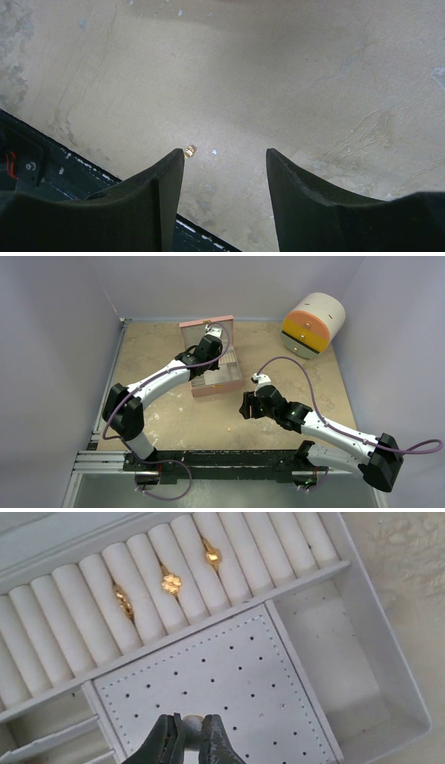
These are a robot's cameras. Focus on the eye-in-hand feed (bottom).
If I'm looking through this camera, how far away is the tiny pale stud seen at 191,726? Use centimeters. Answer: around 12.9 centimeters
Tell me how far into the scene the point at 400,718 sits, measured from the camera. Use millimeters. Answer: around 248 millimeters
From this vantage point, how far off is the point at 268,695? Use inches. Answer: around 8.9 inches
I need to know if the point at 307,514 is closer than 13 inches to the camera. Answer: yes
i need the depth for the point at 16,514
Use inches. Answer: around 8.0 inches
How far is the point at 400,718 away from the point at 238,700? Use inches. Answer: around 4.0 inches
